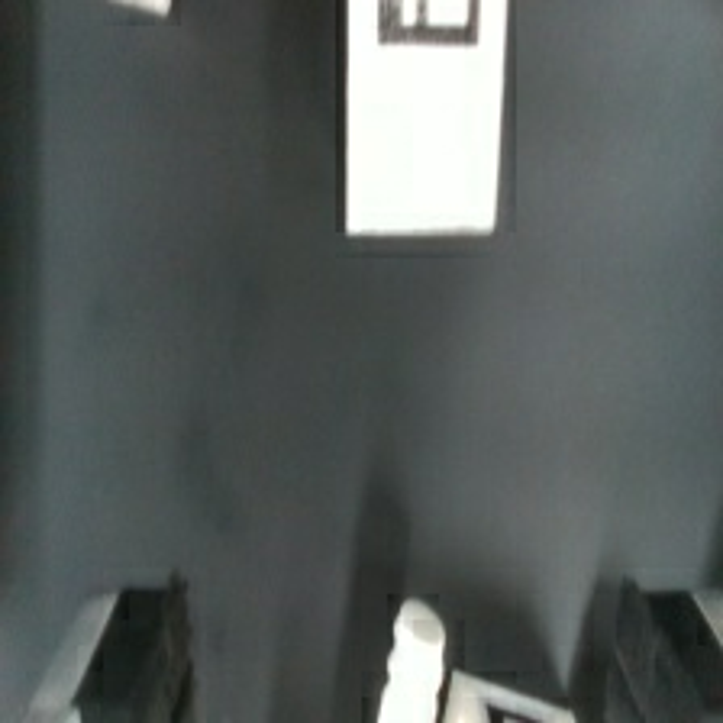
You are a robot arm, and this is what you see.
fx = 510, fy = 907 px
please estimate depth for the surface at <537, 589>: Roughly 6.0 in
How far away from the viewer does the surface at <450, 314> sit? Roughly 5.4 in
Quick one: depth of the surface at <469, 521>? Roughly 5.8 in
